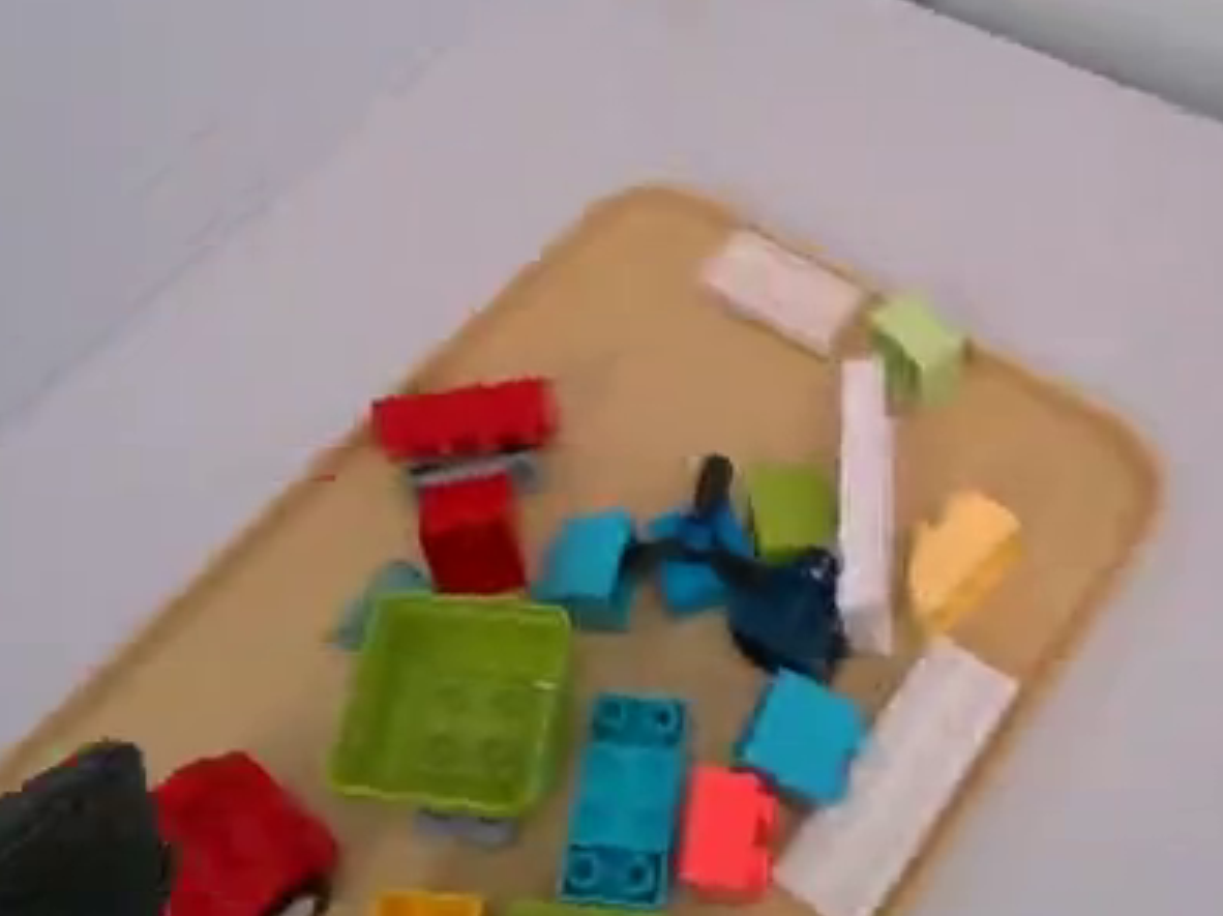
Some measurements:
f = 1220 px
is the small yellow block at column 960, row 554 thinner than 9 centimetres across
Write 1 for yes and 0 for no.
1
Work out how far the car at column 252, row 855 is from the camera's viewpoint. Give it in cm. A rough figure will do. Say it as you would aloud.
thirty-six centimetres
